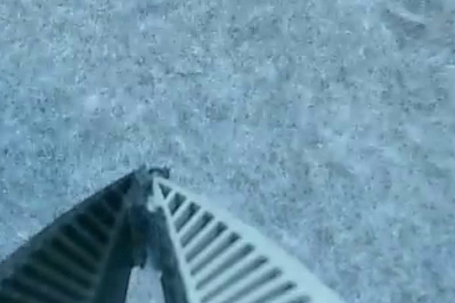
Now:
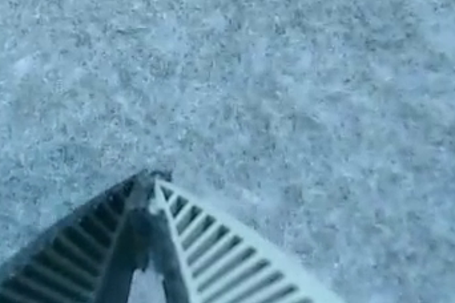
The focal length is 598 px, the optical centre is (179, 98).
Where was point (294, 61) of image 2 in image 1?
[335, 115]
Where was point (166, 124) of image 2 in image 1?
[218, 163]
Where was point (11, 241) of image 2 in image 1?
hidden
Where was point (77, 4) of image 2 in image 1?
[142, 44]
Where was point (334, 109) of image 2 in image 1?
[367, 162]
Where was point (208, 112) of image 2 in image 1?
[255, 155]
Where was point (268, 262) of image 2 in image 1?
on the gripper
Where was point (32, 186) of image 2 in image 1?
hidden
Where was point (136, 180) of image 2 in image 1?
on the gripper
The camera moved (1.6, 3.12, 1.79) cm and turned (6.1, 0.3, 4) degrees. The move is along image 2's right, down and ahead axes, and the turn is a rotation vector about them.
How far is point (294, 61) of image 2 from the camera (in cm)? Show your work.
Match in image 1: (335, 115)
Lens distortion: small
Corrected for the turn = (335, 115) rotated by (-6.1, -0.3, -4) degrees = (336, 168)
Disparity in y = 168 − 61 = 107 px
Pixels from centre = 168 − 98 = 70 px
Depth = (focal length × move down − pixels from centre × move ahead) ÷ disparity = (598 × 3.12 − 70 × 1.79) ÷ 107 = (1865.76 − 125.3) ÷ 107 = 1740.46 ÷ 107 = 16.3 cm
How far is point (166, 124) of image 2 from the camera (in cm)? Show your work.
Match in image 1: (218, 163)
Lens distortion: small
Corrected for the turn = (218, 163) rotated by (-6.1, -0.3, -4) degrees = (222, 225)
Disparity in y = 225 − 124 = 101 px
Pixels from centre = 225 − 98 = 127 px
Depth = (focal length × move down − pixels from centre × move ahead) ÷ disparity = (598 × 3.12 − 127 × 1.79) ÷ 101 = (1865.76 − 227.33) ÷ 101 = 1638.43 ÷ 101 = 16.2 cm
